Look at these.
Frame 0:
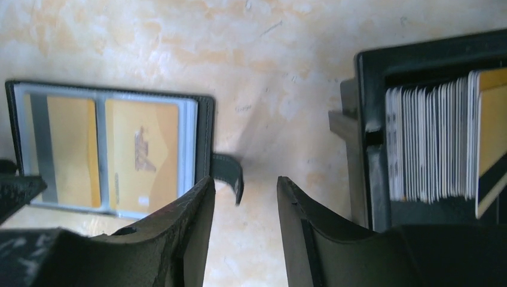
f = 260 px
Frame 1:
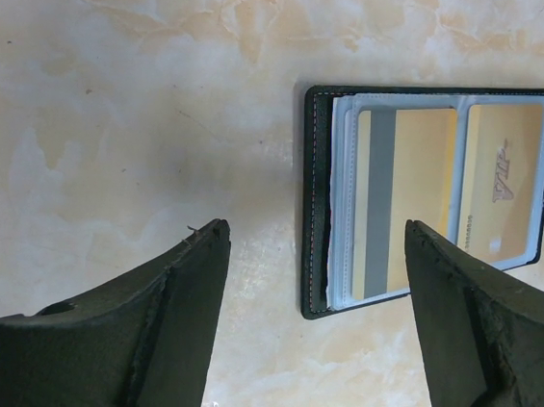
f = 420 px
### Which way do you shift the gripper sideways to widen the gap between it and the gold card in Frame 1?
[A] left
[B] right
A

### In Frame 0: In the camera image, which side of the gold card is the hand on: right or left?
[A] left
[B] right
B

